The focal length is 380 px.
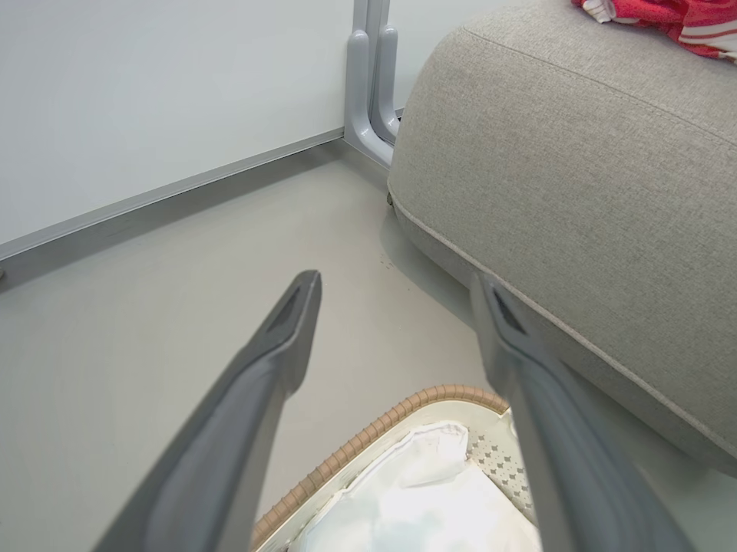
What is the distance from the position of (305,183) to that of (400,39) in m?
0.293

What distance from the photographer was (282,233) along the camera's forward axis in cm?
55.7

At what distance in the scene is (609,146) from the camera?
278mm

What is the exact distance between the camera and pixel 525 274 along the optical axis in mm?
371

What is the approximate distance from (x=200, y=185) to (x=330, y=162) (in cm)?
24.2

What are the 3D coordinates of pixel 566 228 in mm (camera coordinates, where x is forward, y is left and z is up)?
(317, -173, 41)

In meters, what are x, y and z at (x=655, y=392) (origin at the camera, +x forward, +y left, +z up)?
(0.328, -0.262, -0.107)

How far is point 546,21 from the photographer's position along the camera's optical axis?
32.8 centimetres

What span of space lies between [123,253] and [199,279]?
109mm

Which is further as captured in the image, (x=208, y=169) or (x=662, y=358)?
(x=208, y=169)

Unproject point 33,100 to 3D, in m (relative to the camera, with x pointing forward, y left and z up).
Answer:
(0.350, 0.321, 0.168)

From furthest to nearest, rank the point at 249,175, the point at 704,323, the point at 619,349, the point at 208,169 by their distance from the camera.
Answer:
the point at 249,175 > the point at 208,169 > the point at 619,349 > the point at 704,323

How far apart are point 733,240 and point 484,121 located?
212mm

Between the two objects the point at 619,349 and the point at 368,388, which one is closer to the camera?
the point at 619,349

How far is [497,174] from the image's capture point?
345 millimetres

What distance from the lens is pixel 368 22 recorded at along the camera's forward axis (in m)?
0.557

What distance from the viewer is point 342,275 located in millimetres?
518

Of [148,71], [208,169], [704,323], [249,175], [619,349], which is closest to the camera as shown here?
[704,323]

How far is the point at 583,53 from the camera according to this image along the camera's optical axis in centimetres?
29.5

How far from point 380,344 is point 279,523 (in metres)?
0.259

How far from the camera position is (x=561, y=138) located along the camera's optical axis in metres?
0.298

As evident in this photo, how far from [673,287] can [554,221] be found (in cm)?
10.3
